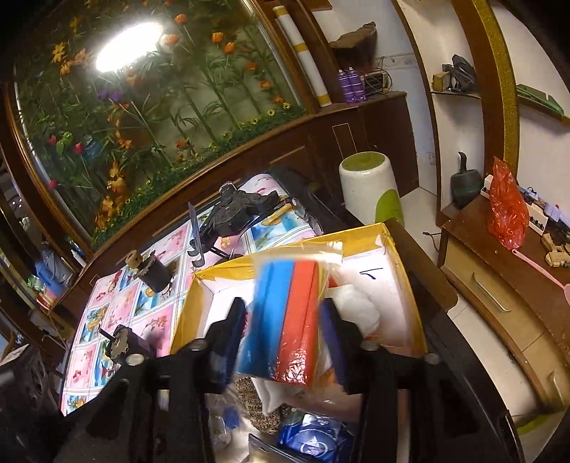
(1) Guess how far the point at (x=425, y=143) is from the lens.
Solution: 42.5 in
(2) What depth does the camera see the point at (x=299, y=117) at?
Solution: 44.7 in
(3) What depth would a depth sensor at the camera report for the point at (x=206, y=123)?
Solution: 42.6 in
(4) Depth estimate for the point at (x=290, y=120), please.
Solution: 44.8 in
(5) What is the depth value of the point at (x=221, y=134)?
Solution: 44.8 in
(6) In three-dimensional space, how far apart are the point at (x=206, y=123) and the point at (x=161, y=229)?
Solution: 27.4 in
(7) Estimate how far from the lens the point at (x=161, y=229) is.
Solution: 47.6 in
